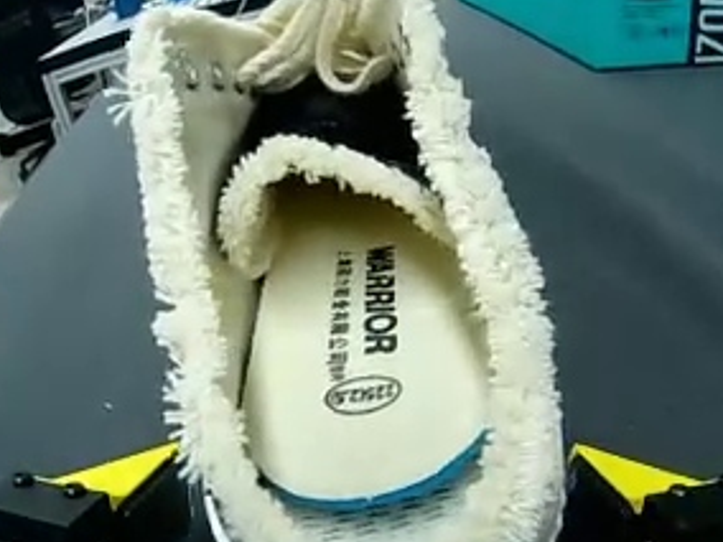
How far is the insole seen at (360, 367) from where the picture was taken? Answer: 10.8 cm
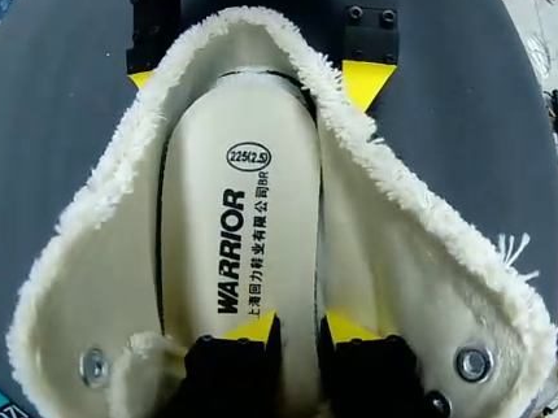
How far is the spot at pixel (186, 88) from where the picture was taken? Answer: 9.5 cm
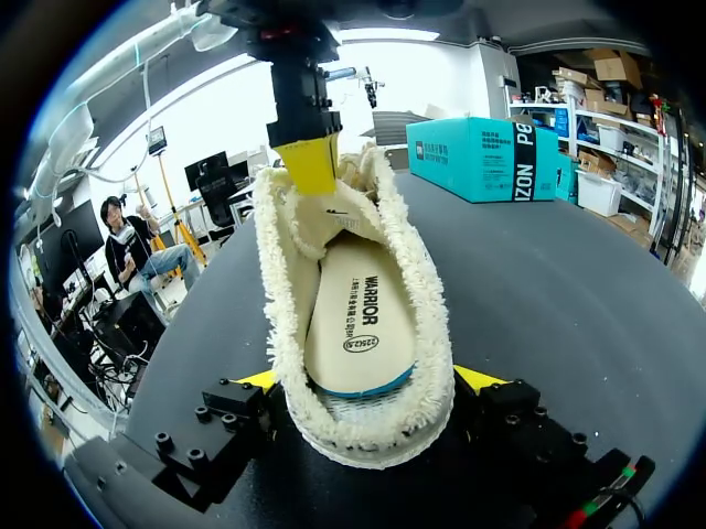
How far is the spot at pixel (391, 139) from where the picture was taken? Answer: 236.9 cm
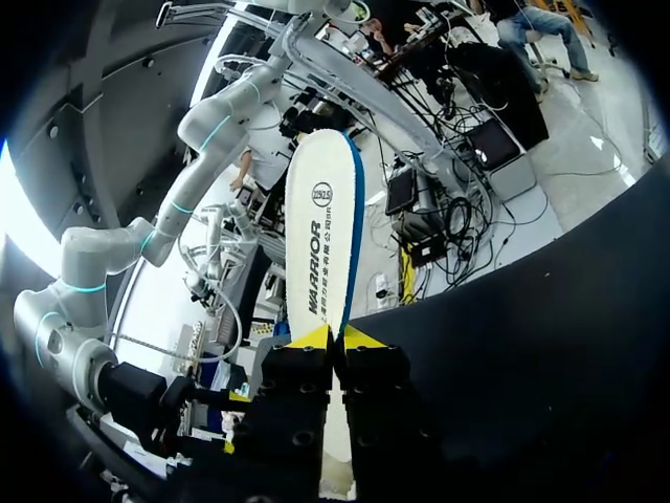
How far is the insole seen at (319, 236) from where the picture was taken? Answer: 10.7 cm
